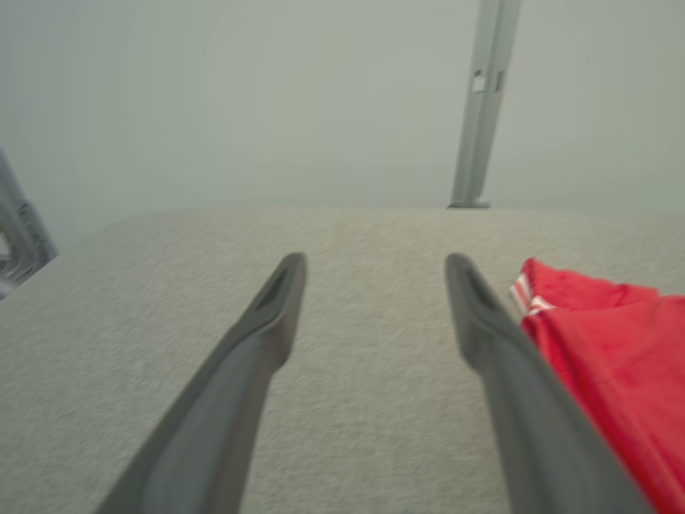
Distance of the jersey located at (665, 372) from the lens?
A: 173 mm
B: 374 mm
A
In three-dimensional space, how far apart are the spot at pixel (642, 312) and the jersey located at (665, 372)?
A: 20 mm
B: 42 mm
B
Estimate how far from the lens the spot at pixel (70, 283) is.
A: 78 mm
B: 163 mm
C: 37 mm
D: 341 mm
D
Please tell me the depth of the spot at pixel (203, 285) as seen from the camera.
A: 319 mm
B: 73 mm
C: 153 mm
A
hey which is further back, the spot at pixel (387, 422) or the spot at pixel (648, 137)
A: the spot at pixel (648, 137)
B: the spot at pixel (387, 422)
A
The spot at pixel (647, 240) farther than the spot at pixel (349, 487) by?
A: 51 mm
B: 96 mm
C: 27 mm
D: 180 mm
D
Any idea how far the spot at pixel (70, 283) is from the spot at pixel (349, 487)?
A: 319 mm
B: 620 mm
A
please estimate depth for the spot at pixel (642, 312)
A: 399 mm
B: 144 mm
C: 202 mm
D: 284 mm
C
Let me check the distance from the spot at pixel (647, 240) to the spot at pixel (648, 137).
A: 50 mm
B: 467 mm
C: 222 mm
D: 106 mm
B
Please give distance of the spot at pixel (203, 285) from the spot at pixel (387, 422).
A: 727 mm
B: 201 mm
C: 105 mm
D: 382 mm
B
